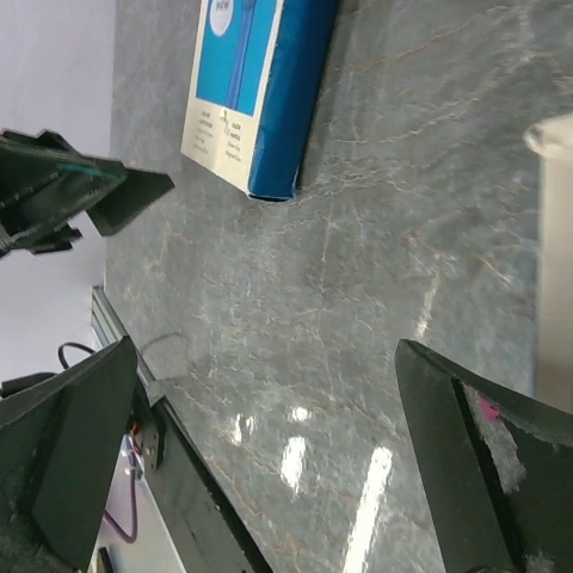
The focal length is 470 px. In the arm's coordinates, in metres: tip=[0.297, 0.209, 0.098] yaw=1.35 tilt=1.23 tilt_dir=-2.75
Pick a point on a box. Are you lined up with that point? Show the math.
Box: pixel (262, 48)
Spot straight below the gripper: (442, 337)
Gap right in the image: about -0.083 m
Gap up in the image: about 0.150 m
Image right, in the arm's axes = (cos(yaw), sin(yaw)) = (cos(1.35), sin(1.35)) = (0.219, 0.976)
Image up, in the arm's axes = (-sin(yaw), cos(yaw)) = (-0.976, 0.219)
Move = gap right * image right + gap up * image up = -0.083 * (0.219, 0.976) + 0.150 * (-0.976, 0.219) = (-0.165, -0.048) m
New position = tip + move = (0.297, 0.209) + (-0.165, -0.048) = (0.132, 0.161) m
Length of the move = sqrt((-0.165)^2 + (-0.048)^2) = 0.172 m
Lined up (within 0.02 m)? 0.172 >= 0.02, so no
